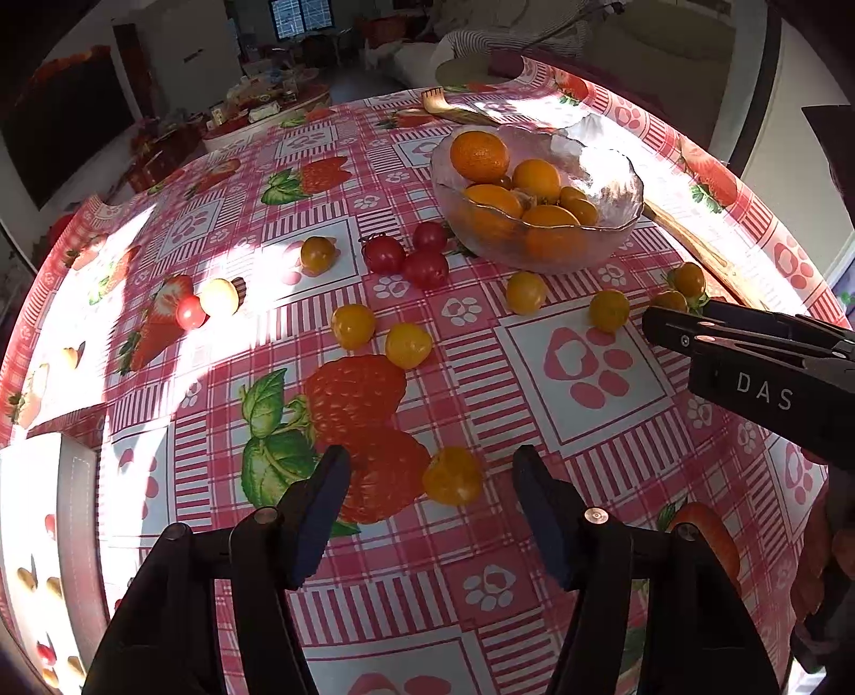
In image terms, the vertical direction the orange fruit at (479, 155) must move to reach the yellow cherry tomato at (452, 479) is down.
the yellow cherry tomato at (452, 479) is the destination; in depth from the camera, the orange fruit at (479, 155) goes closer
